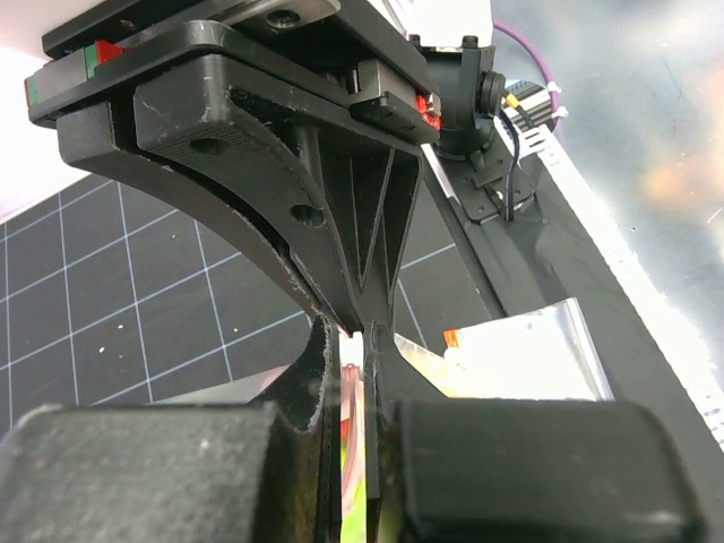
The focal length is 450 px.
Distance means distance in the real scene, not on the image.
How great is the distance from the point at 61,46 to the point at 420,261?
1.326 feet

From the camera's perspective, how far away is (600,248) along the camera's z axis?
0.421 metres

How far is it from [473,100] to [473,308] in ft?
0.641

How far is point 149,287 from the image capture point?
0.571m

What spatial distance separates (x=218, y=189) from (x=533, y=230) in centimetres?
39.4

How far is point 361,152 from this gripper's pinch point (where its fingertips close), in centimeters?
5.7

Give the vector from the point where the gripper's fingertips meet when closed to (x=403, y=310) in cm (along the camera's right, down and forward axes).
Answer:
(4.5, 2.0, 31.6)

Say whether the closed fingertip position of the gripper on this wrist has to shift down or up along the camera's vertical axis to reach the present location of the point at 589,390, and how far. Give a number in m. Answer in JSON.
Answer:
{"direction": "down", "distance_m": 0.083}

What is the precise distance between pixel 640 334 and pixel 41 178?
2.781 ft

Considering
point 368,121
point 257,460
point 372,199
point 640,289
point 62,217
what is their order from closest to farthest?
1. point 257,460
2. point 368,121
3. point 372,199
4. point 640,289
5. point 62,217

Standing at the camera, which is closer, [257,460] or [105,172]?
[257,460]

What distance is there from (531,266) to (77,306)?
1.903ft

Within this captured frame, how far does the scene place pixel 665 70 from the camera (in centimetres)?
45.4

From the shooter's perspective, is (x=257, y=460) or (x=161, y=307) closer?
(x=257, y=460)

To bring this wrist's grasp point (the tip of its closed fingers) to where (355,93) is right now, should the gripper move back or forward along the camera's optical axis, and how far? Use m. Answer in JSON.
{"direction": "back", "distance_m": 0.033}

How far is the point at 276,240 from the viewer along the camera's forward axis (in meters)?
0.128

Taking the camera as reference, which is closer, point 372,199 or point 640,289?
point 372,199

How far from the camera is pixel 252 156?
9.1 cm

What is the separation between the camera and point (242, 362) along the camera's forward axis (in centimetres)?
50.1

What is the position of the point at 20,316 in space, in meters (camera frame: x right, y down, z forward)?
(-0.487, 0.060, 0.625)

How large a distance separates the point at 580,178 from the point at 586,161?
0.020m

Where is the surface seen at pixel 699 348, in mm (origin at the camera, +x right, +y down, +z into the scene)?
(287, 64, 375)

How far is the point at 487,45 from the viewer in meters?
0.358

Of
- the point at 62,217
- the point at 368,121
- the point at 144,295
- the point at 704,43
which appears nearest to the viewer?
the point at 368,121

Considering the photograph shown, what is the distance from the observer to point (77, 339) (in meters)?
0.582

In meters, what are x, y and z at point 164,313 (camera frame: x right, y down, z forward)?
(-0.248, 0.050, 0.552)

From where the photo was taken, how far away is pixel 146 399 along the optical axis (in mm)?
524
